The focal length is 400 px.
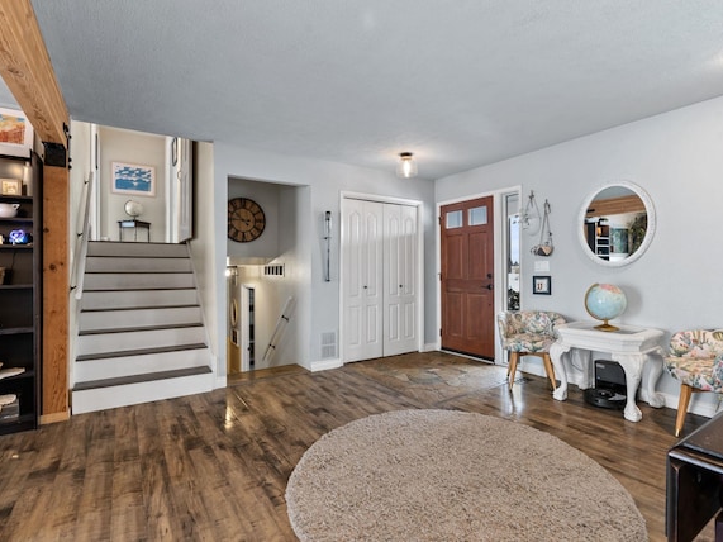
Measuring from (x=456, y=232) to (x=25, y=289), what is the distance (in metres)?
4.58

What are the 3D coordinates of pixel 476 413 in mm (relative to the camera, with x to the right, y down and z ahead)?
(960, 1180, 3293)

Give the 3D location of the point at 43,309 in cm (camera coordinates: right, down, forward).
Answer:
(-250, 30, 328)

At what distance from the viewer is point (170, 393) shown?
385 centimetres

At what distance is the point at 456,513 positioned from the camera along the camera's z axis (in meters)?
1.94

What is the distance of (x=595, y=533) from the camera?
176 centimetres

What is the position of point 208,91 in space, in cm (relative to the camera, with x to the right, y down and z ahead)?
(-114, -134, 305)

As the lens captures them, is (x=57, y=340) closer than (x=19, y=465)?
No

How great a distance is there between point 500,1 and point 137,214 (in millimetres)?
6909

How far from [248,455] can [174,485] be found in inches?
18.8

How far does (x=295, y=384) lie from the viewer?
168 inches

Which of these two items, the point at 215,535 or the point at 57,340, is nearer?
the point at 215,535

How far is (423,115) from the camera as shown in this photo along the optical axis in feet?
11.3

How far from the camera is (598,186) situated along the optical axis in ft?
12.5

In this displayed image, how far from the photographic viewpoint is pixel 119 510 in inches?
81.9

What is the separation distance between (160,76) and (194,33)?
70 cm

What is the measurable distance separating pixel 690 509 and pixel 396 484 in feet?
5.02

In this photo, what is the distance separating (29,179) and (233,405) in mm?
2411

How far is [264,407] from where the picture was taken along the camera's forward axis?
3571 millimetres

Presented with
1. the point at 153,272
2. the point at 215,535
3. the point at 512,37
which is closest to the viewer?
the point at 215,535

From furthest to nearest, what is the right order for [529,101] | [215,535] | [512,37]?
[529,101] > [512,37] > [215,535]

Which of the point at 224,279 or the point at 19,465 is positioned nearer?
the point at 19,465

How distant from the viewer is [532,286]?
447 centimetres
